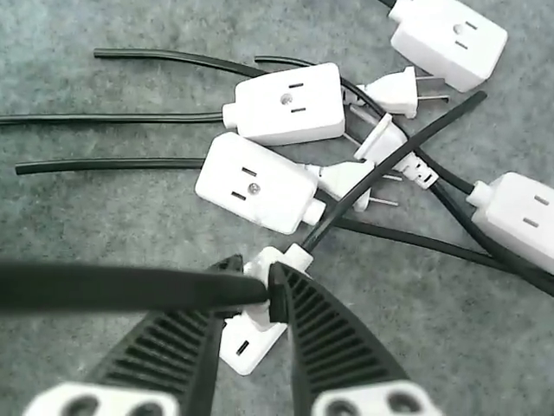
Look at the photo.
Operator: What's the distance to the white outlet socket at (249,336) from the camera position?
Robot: 0.163 metres
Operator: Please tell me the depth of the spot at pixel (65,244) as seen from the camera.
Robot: 0.188 metres
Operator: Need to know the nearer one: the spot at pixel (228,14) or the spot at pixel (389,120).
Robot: The spot at pixel (389,120)
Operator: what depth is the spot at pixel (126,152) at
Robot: 0.196 metres
